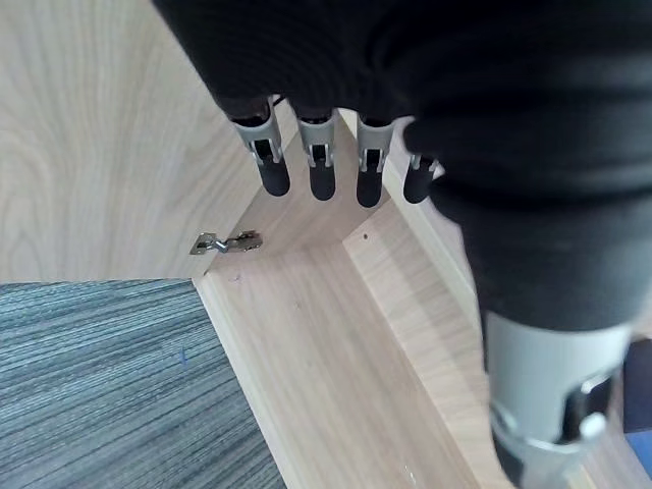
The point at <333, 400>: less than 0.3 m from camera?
No
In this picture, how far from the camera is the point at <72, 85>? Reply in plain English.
The z-distance from the camera to the point at <72, 85> is 0.207 m.
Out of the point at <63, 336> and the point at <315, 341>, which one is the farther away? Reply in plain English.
Ranking the point at <63, 336> and the point at <315, 341> by depth, the farther comes out as the point at <315, 341>.
